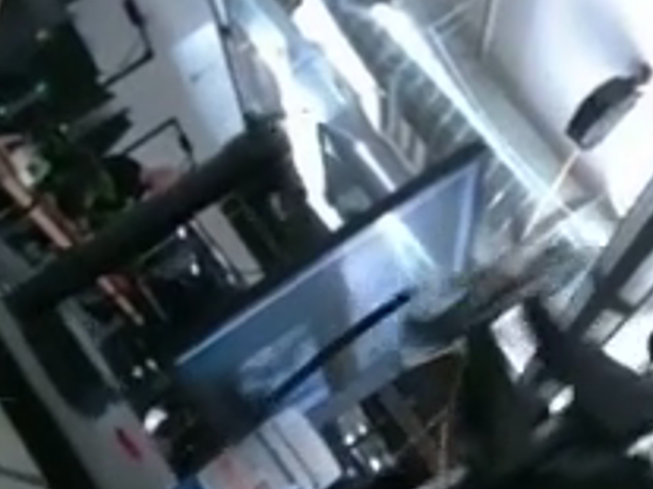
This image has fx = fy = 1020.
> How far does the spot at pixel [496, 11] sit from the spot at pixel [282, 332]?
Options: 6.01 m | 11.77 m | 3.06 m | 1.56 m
3.06 m
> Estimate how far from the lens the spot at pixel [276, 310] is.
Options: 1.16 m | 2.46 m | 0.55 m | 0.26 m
1.16 m
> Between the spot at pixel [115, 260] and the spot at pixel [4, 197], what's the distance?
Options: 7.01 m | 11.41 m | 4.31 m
4.31 m
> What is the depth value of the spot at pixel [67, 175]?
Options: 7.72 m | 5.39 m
5.39 m
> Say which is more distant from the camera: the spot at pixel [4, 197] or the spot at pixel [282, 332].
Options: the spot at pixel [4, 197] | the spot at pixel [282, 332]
the spot at pixel [4, 197]
